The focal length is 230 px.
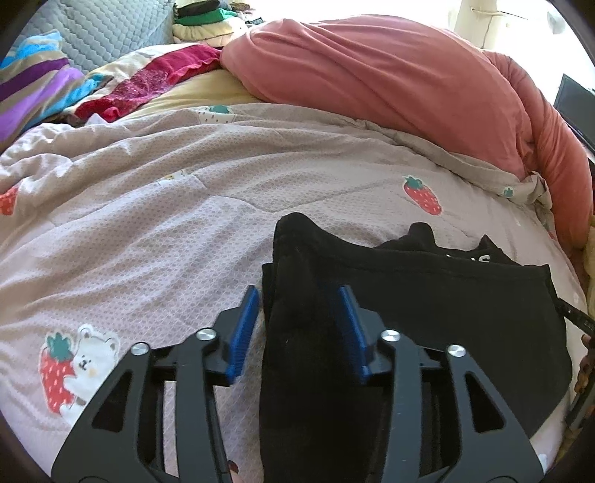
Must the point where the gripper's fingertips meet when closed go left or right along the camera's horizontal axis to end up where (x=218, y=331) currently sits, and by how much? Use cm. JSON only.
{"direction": "left", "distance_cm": 2.9}

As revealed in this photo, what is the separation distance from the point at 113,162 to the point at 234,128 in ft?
0.487

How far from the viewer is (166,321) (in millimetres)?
124

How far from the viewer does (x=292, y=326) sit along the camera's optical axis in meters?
0.108

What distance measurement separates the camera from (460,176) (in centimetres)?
33.2

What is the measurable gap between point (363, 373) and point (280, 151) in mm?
244

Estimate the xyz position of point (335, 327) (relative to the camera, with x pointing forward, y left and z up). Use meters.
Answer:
(0.118, -0.021, -0.050)

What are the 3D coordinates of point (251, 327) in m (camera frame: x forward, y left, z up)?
(0.094, 0.020, -0.040)

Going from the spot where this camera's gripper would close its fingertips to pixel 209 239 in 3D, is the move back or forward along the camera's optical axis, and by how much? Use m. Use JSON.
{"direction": "forward", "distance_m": 0.039}

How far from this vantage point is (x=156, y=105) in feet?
1.138

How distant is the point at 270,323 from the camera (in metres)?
0.109

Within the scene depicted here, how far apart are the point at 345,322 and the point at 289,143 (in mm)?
223

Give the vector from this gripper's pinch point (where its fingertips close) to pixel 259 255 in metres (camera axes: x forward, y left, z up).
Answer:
(0.038, 0.027, 0.021)

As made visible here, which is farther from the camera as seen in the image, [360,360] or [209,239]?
[209,239]

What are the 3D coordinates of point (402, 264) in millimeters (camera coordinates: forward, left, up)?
(165, -83, -22)

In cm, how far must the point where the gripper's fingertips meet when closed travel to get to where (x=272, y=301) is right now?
1.5

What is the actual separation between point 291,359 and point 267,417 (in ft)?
0.105

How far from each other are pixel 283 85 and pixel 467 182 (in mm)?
372

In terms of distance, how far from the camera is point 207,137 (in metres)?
0.221

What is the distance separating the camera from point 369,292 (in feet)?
0.466

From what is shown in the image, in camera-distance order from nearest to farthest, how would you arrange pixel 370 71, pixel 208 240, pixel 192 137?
pixel 208 240
pixel 192 137
pixel 370 71

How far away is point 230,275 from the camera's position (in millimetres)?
153

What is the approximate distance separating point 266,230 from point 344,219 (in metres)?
0.074

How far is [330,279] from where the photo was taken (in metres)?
0.137

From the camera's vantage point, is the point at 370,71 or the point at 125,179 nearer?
the point at 125,179

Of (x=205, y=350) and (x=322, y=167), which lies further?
(x=322, y=167)

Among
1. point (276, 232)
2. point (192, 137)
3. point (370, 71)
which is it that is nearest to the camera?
point (276, 232)
